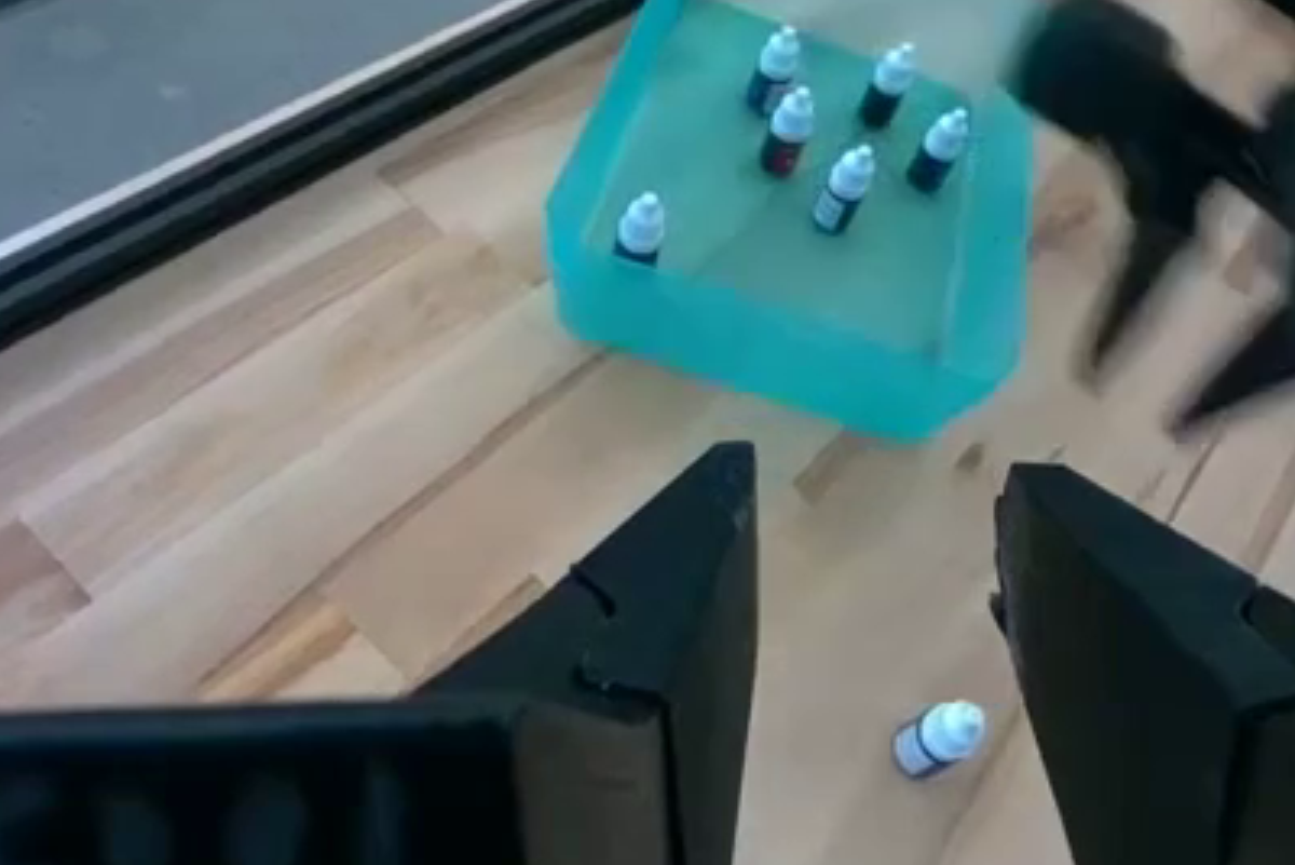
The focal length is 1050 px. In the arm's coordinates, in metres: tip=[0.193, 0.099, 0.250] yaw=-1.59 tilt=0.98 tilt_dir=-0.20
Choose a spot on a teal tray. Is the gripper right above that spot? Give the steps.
Teal tray: at (720, 319)
Where the gripper would land: (614, 847)
Offset right in the picture ≈ 0.016 m
Offset up in the picture ≈ 0.164 m
Picture right, in the arm's axes = (cos(yaw), sin(yaw)) = (cos(-1.59), sin(-1.59)) = (-0.019, -1.000)
Picture up, in the arm's axes = (-sin(yaw), cos(yaw)) = (1.000, -0.019)
Move = offset right · picture right + offset up · picture up = 0.016 · (-0.019, -1.000) + 0.164 · (1.000, -0.019) = (0.164, -0.019) m
Goal = tip + move = (0.193, 0.099) + (0.164, -0.019) = (0.357, 0.080) m
Distance to move = √(0.164² + (-0.019)²) = 0.165 m
Lined up (within 0.02 m)? 0.165 ≥ 0.02, so no
